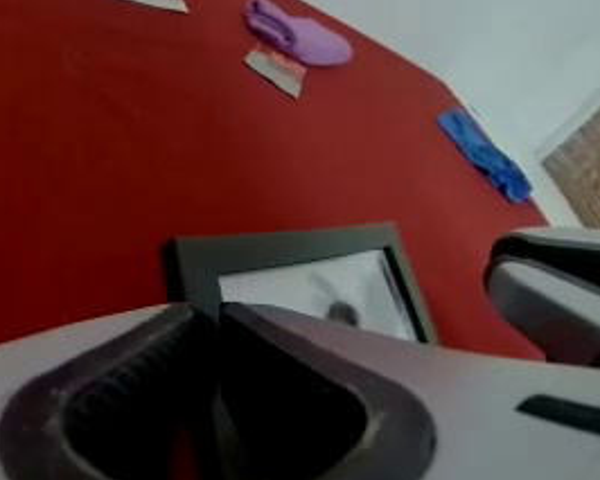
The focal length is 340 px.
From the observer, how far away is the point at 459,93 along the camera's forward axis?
0.974m

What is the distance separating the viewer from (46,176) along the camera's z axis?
0.389ft

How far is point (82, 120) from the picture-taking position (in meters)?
0.141

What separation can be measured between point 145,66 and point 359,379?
0.214 m

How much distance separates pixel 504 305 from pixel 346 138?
20.9 cm

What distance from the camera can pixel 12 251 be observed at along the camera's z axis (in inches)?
3.93

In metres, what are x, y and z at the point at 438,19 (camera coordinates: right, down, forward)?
(0.345, -0.473, 0.675)

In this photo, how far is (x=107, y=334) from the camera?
0.282 feet

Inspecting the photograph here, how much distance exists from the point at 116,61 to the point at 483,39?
969mm

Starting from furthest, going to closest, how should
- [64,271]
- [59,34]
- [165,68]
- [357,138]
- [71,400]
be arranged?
[357,138]
[165,68]
[59,34]
[64,271]
[71,400]

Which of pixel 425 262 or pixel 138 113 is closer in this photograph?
pixel 138 113

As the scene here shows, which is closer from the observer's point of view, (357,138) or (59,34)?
(59,34)

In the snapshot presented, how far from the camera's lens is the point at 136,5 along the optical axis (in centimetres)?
21.2

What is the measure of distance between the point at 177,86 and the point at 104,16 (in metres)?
0.085

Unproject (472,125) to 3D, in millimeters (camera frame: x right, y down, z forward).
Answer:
(405, -239, 749)

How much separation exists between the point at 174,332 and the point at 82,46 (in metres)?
0.187

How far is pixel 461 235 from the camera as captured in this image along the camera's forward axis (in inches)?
15.08

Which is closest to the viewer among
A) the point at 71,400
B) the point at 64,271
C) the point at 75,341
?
the point at 71,400

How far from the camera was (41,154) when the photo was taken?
12.0 cm

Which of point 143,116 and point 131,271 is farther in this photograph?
point 143,116

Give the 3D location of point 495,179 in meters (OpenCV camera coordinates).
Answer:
(0.352, -0.091, 0.600)

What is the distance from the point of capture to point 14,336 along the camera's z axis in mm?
92

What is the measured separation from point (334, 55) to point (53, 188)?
363 millimetres
